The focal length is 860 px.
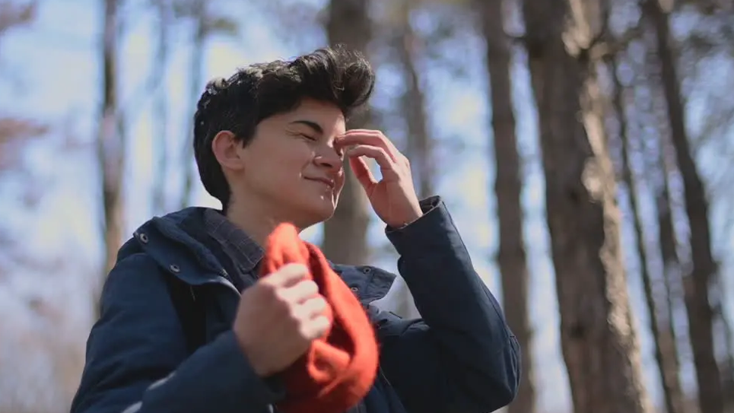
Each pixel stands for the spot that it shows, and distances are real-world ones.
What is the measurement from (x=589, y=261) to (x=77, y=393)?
338cm

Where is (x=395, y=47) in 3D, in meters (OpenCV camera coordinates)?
(0.49, -2.78, 14.95)

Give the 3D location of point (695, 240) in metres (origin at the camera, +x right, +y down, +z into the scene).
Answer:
(3.04, 0.32, 8.10)

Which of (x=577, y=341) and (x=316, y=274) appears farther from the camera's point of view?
(x=577, y=341)

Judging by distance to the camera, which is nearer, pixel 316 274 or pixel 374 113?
pixel 316 274

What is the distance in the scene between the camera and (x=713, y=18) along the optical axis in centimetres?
956

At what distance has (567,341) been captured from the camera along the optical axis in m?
4.31

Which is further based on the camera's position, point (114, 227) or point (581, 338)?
point (114, 227)

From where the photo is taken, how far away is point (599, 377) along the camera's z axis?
165 inches

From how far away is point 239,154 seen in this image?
5.80 ft

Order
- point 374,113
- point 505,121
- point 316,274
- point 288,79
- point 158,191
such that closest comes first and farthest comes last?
point 316,274 < point 288,79 < point 374,113 < point 505,121 < point 158,191

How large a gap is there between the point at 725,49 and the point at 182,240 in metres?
9.13

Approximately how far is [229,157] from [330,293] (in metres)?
0.49

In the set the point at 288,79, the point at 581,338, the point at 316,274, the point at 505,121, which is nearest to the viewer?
the point at 316,274

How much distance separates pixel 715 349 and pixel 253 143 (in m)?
7.44

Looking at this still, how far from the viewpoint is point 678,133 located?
27.5ft

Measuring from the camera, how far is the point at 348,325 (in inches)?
55.1

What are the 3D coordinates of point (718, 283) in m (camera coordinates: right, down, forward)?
(3.85, 0.84, 9.59)

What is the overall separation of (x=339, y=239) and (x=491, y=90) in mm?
3707

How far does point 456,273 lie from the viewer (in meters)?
1.67

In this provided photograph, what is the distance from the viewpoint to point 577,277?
14.2ft

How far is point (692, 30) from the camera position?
9891 millimetres

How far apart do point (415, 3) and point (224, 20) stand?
3.28m
